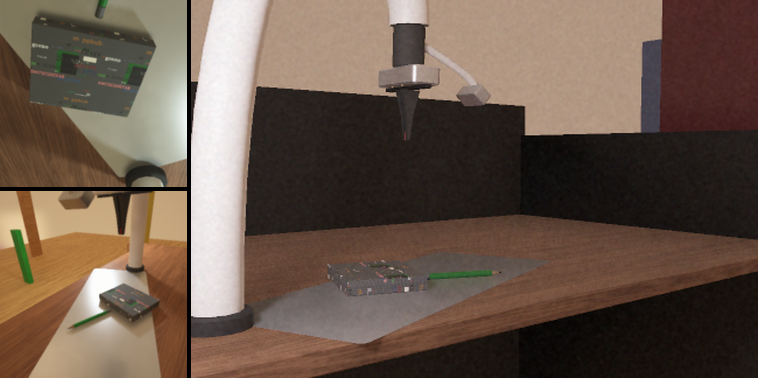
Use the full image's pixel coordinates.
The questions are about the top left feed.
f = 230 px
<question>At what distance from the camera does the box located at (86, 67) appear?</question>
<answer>approx. 318mm</answer>
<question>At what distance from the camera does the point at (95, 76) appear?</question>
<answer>approx. 326mm</answer>
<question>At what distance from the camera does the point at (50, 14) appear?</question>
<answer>approx. 300mm</answer>
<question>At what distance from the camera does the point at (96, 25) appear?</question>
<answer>approx. 308mm</answer>
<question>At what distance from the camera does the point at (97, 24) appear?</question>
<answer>approx. 308mm</answer>
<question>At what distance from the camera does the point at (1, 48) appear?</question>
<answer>approx. 327mm</answer>
